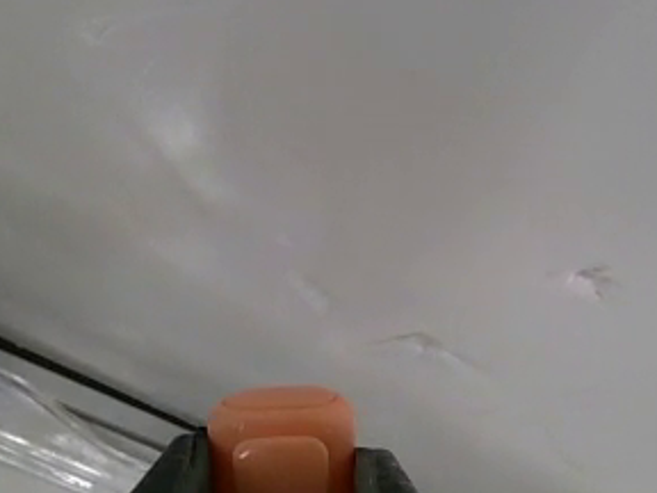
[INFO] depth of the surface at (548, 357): 9 in
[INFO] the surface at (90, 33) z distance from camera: 6 in
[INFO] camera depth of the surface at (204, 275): 9 in
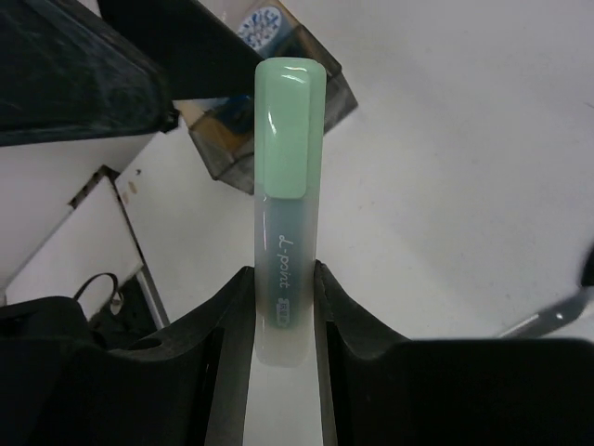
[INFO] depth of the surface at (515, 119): 12 in
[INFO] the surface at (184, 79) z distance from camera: 7 in
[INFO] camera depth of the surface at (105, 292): 19 in
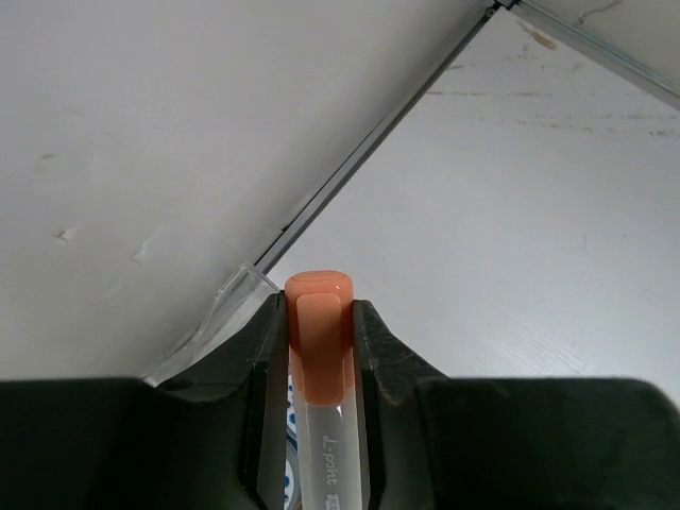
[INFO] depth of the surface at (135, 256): 11 in
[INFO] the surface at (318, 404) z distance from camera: 6 in
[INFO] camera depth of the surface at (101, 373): 14 in
